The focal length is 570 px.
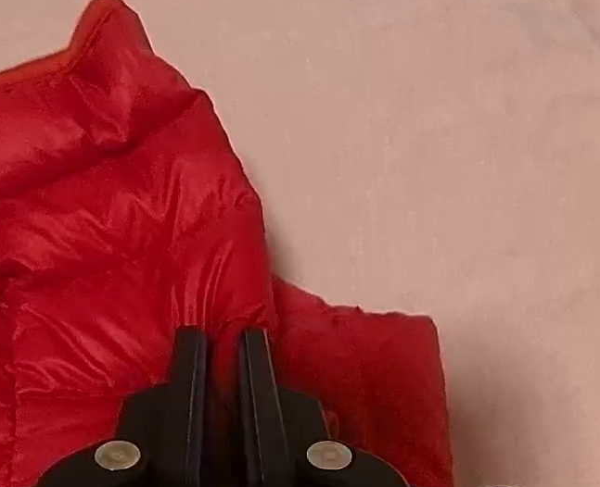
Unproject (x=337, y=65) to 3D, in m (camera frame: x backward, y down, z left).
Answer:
(-0.230, -0.074, -0.017)

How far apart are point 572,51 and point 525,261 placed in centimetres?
11.7

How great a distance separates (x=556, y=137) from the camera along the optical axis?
20.6 centimetres

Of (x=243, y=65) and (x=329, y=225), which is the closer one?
(x=329, y=225)

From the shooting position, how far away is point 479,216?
0.19 metres

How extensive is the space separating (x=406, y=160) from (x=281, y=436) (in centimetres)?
14.0

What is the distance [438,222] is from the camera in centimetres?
18.9

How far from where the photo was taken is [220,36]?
0.24 m

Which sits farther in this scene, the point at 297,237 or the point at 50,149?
the point at 297,237

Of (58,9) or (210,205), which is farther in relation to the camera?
(58,9)

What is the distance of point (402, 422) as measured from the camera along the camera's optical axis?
115mm

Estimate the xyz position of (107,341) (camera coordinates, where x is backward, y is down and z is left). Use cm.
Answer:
(-12.4, 2.3, 4.3)

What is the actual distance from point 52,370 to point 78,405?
12mm

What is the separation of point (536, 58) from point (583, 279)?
0.11 metres

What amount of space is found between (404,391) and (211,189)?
67 millimetres

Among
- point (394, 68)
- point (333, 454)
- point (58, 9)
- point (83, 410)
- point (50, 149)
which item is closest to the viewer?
point (333, 454)

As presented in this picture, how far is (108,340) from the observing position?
124 millimetres

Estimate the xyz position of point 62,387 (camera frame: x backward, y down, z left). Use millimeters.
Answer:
(-120, 34, 53)

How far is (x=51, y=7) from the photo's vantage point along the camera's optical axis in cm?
26.9

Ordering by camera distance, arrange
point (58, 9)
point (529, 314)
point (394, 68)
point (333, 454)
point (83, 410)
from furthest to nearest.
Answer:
point (58, 9)
point (394, 68)
point (529, 314)
point (83, 410)
point (333, 454)

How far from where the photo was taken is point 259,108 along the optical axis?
0.22 metres

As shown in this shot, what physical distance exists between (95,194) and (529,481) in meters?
0.14

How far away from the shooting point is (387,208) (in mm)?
193
